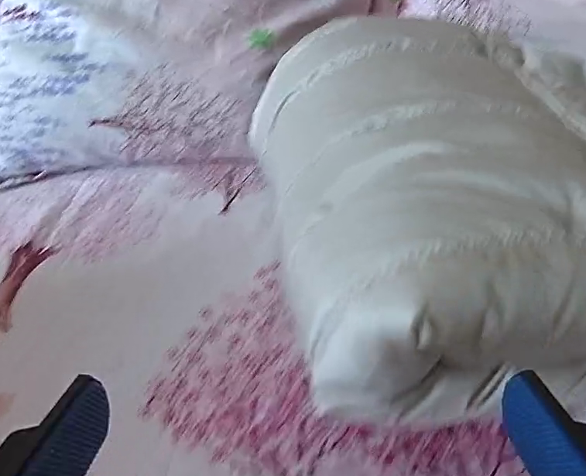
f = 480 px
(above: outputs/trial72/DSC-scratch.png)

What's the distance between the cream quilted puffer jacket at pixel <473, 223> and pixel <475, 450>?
5.2 inches
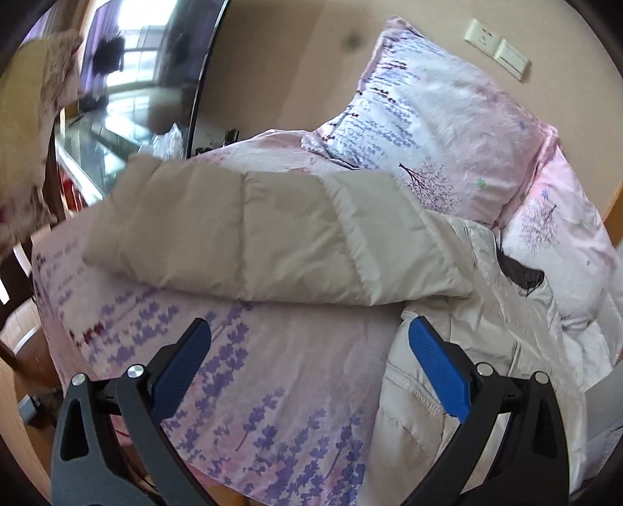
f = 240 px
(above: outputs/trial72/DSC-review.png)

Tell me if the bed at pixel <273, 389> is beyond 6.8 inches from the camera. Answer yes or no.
no
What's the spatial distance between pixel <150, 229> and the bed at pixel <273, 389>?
5.5 inches
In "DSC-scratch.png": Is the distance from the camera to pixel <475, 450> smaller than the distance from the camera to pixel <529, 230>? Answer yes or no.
no
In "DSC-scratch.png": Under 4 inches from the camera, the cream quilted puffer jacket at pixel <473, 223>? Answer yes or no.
no
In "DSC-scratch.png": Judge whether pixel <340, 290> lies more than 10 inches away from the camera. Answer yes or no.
no
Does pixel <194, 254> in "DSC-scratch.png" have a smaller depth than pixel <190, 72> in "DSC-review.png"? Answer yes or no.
yes
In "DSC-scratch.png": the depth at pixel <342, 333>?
6.4 inches
